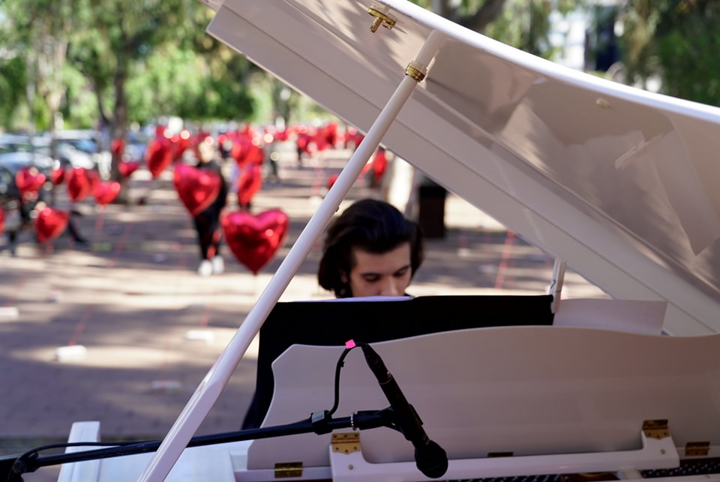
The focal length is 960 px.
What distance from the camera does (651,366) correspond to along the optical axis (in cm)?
229

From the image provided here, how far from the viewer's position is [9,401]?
7301mm

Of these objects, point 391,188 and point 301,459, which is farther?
point 391,188

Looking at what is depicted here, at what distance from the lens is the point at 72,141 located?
128 feet

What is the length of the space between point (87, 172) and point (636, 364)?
1835 centimetres

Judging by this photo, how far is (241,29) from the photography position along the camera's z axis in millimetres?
2398

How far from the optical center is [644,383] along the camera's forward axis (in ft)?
7.54

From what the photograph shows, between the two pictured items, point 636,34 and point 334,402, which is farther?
point 636,34

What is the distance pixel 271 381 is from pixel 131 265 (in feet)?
44.1

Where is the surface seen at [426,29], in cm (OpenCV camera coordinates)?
(12, -37, 169)

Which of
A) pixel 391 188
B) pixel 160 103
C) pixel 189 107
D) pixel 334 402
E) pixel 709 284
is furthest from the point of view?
pixel 189 107

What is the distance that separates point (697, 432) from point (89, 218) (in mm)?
22242

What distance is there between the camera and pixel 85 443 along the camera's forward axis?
7.71 feet

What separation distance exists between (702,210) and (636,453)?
2.14 feet

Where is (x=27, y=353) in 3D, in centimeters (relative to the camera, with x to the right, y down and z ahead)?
(-309, 104, 897)

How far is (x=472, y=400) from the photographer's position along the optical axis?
7.29 ft

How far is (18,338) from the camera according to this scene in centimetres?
966

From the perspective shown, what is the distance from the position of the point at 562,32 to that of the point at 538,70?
102 ft

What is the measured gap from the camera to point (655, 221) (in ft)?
7.39

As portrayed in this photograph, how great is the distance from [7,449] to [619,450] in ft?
15.1

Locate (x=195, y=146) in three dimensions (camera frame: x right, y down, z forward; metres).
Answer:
(-2.52, -1.44, 14.74)

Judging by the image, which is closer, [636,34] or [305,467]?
[305,467]

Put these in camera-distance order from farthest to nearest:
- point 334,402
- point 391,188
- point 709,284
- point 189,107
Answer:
point 189,107 > point 391,188 > point 709,284 > point 334,402
